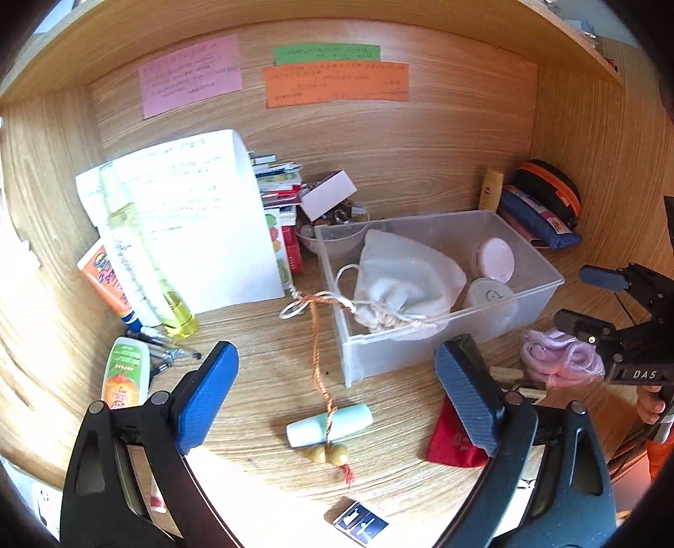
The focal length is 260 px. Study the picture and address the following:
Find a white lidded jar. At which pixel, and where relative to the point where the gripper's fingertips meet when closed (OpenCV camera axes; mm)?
[489,293], offset (172, -11, 126)

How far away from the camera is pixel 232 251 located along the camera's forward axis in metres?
0.264

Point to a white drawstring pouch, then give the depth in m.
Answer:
(400, 278), 0.200 m

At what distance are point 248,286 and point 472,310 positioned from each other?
0.244m

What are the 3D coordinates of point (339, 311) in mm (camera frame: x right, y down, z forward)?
(1, 29, 195)

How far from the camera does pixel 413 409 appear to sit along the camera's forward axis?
0.201 meters

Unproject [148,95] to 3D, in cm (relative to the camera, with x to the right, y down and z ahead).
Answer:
(-25.4, -23.9, 21.5)

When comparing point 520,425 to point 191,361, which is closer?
point 520,425

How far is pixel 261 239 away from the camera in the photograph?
26.5 cm

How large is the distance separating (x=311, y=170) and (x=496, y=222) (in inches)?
10.93

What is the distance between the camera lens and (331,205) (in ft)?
1.053

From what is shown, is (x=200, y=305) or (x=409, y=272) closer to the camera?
(x=409, y=272)

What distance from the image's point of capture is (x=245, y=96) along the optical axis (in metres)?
0.268

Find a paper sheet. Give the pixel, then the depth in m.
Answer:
(198, 224), 0.236 m

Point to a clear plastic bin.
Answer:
[535,302]

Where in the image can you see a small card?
(360, 523)

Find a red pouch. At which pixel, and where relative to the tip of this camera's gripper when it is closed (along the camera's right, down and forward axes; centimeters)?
(449, 441), offset (9.3, 10.5, 3.6)

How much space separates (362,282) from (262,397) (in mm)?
143

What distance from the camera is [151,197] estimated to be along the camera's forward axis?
0.182 m

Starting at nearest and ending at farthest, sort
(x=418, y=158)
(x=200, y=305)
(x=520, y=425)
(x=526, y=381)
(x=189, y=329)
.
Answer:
1. (x=520, y=425)
2. (x=526, y=381)
3. (x=189, y=329)
4. (x=200, y=305)
5. (x=418, y=158)

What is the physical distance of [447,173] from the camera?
0.412 meters

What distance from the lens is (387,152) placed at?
36.8cm

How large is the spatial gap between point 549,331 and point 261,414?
1.057 ft
